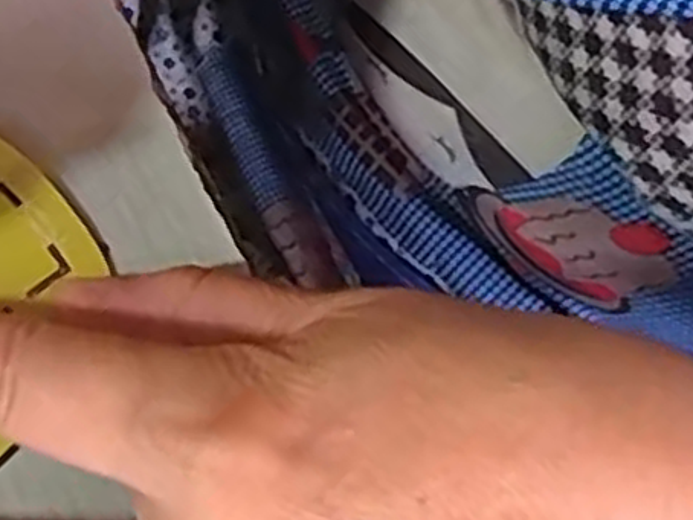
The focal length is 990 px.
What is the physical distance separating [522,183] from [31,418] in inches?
6.39

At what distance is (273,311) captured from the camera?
0.185 meters

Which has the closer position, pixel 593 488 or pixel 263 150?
pixel 593 488

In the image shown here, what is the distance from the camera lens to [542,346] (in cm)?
16.9

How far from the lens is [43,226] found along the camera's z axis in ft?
0.678

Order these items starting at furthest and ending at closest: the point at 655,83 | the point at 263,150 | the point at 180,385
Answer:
the point at 263,150
the point at 655,83
the point at 180,385

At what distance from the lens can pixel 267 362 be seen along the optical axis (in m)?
0.158

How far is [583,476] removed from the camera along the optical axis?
0.158 m

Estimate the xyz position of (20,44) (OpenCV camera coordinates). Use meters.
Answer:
(-0.076, -0.050, 0.221)

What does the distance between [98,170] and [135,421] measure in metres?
0.079

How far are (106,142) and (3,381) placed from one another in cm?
7.3

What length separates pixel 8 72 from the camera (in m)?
0.219

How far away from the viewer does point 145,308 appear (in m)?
0.188

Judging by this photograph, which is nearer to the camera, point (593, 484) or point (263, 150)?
point (593, 484)

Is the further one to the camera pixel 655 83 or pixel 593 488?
pixel 655 83

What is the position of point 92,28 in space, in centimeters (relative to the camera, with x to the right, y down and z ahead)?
(-5.9, -5.4, 22.4)

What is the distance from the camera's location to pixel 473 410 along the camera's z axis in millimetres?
159

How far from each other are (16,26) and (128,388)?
0.109 meters

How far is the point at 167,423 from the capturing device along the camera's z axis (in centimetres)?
15.1

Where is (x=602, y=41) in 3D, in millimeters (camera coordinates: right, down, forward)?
(53, -46, 215)

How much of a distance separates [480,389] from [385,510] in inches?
0.95

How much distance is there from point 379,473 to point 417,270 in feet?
0.558

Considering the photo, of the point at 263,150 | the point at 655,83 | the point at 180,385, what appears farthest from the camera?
the point at 263,150
